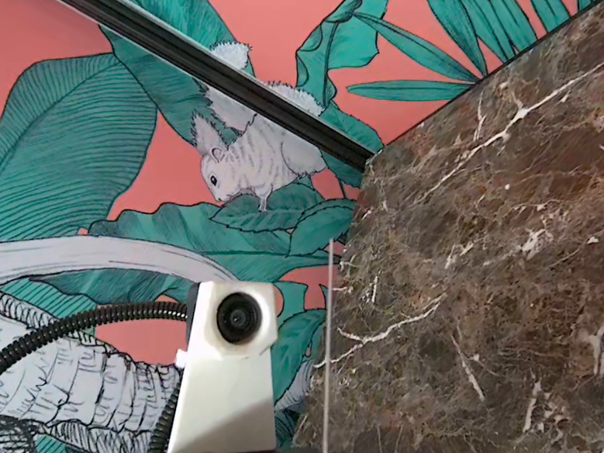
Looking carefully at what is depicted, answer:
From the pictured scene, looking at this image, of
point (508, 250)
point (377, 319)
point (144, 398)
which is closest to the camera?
point (508, 250)

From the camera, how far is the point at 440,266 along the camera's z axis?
1.943 feet

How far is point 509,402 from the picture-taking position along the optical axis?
425 mm

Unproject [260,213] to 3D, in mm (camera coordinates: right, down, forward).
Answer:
(-66, -14, 854)

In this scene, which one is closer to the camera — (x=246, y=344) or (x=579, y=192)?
(x=246, y=344)

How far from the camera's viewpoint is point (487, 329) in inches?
18.98

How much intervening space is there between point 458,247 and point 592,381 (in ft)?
0.749

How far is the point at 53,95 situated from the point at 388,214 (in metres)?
0.494

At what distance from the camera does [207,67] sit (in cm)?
84.5

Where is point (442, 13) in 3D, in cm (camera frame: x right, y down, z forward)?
(17.3, -24.0, 65.3)

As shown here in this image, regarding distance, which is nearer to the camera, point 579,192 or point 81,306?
point 579,192

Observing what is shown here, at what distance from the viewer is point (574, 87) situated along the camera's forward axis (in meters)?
0.513

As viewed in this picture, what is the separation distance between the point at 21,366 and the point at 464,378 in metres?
0.537

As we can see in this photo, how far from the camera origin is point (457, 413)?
1.550 feet

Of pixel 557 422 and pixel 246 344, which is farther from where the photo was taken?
pixel 557 422

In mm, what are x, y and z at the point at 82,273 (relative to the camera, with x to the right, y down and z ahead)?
(-296, 63, 714)

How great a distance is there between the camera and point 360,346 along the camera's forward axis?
684 millimetres

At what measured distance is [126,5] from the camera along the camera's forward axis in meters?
0.809

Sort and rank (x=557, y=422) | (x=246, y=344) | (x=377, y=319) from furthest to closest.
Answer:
1. (x=377, y=319)
2. (x=557, y=422)
3. (x=246, y=344)

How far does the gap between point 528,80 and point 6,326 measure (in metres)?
0.685

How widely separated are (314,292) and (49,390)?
41.2 cm

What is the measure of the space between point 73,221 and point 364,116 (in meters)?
0.461

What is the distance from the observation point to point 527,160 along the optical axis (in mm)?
531
